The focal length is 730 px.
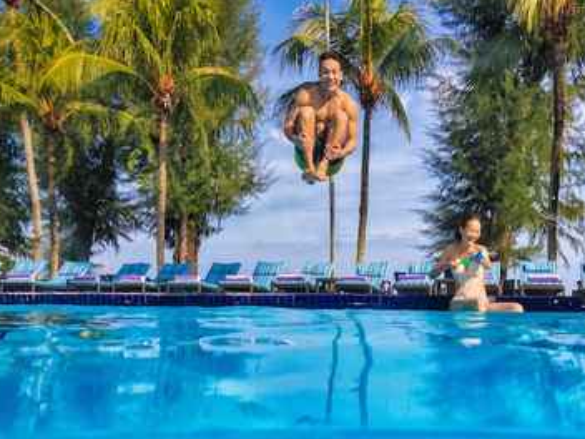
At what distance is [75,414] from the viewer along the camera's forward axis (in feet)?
11.6

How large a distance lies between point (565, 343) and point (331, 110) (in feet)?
12.6

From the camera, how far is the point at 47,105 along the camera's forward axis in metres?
18.3

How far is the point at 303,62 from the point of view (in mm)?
18898

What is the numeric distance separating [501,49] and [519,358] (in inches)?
588

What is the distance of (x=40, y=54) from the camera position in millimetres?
18256

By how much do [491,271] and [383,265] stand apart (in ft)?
8.93

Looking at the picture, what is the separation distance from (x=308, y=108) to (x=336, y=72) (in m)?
0.55

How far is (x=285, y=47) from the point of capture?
18880 millimetres

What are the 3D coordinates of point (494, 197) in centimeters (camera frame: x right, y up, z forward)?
(573, 65, 2015)

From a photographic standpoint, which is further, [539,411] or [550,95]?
[550,95]

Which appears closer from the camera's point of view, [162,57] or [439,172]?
[162,57]

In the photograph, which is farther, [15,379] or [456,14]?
[456,14]

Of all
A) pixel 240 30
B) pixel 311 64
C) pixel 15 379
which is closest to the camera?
pixel 15 379

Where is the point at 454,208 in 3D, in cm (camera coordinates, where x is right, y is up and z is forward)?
(477, 33, 2106)

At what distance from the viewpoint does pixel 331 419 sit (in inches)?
128

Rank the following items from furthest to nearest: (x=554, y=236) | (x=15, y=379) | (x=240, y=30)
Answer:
1. (x=240, y=30)
2. (x=554, y=236)
3. (x=15, y=379)

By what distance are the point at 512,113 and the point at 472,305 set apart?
1280cm

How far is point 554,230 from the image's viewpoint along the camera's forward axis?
612 inches

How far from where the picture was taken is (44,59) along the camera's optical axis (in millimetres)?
18291

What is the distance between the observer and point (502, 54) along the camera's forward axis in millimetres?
17892

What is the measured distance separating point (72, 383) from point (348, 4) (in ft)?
53.0

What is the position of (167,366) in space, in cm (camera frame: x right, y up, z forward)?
(-75, -90, 456)
